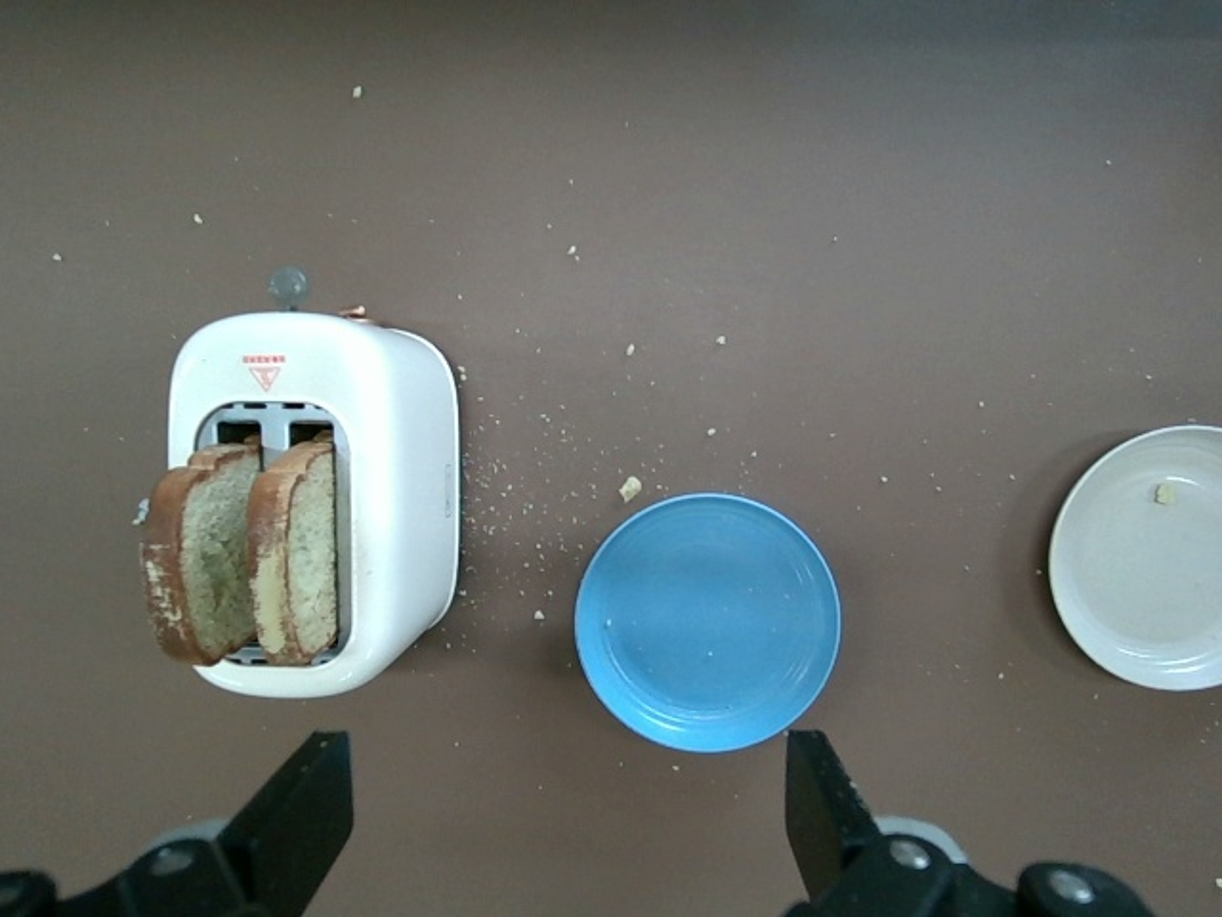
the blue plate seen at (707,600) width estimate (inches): 8
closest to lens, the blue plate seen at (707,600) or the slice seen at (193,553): slice
